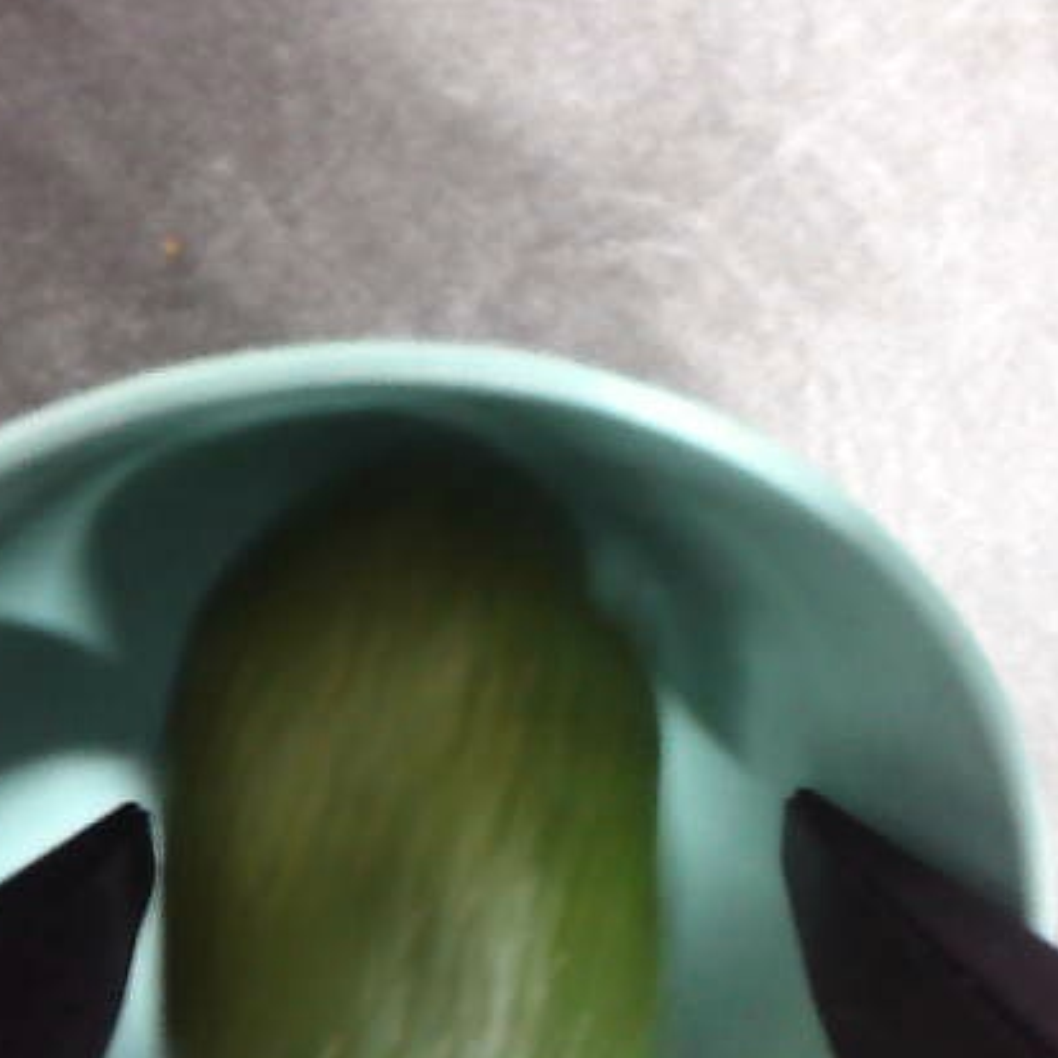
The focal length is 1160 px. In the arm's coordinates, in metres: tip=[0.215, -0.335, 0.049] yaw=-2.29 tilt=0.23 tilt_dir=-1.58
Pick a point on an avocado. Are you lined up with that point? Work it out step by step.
Avocado: pixel (415, 831)
Going straight down, the gripper lands at: (481, 829)
Error right in the picture ≈ -0.009 m
Error up in the picture ≈ 0.012 m
Picture right, in the arm's axes = (cos(yaw), sin(yaw)) = (cos(-2.29), sin(-2.29)) = (-0.659, -0.752)
Picture up, in the arm's axes = (-sin(yaw), cos(yaw)) = (0.752, -0.659)
Move = error right × picture right + error up × picture up = -0.009 × (-0.659, -0.752) + 0.012 × (0.752, -0.659) = (0.015, -0.001) m
Goal = tip + move = (0.215, -0.335) + (0.015, -0.001) = (0.230, -0.336) m
Length of the move = √(0.015² + (-0.001)²) = 0.015 m
Lined up (within 0.02 m)? 0.015 < 0.02, so yes
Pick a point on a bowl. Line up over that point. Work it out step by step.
Bowl: pixel (785, 553)
Going straight down, the gripper lands at: (481, 829)
Error right in the picture ≈ 0.034 m
Error up in the picture ≈ 0.028 m
Picture right, in the arm's axes = (cos(yaw), sin(yaw)) = (cos(-2.29), sin(-2.29)) = (-0.659, -0.752)
Picture up, in the arm's axes = (-sin(yaw), cos(yaw)) = (0.752, -0.659)
Move = error right × picture right + error up × picture up = 0.034 × (-0.659, -0.752) + 0.028 × (0.752, -0.659) = (-0.001, -0.044) m
Goal = tip + move = (0.215, -0.335) + (-0.001, -0.044) = (0.214, -0.379) m
Length of the move = √((-0.001)² + (-0.044)²) = 0.044 m
Lined up to begin with (within 0.02 m)? 0.044 ≥ 0.02, so no
